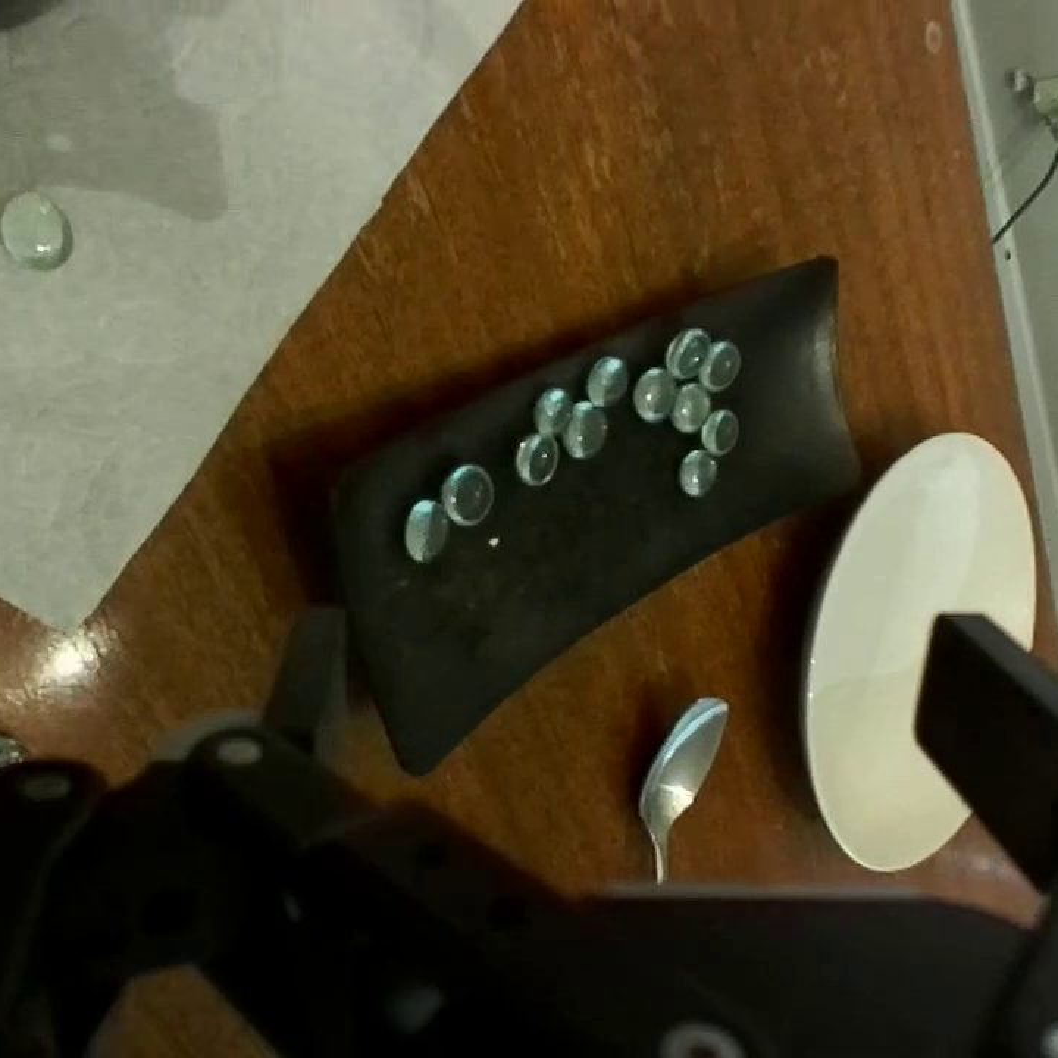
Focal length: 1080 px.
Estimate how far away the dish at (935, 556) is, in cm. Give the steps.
Physical size ≈ 21.3 cm
Edges: (842, 847), (989, 444)
Size in the image = √((989 − 842)² + (847 − 444)²) = 429 px
Depth = focal length × physical size / size in the image = 1080 × 21.3 / 429 = 53.6 cm
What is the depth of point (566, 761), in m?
0.424
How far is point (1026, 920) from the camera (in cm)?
71.9
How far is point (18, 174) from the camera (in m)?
0.270
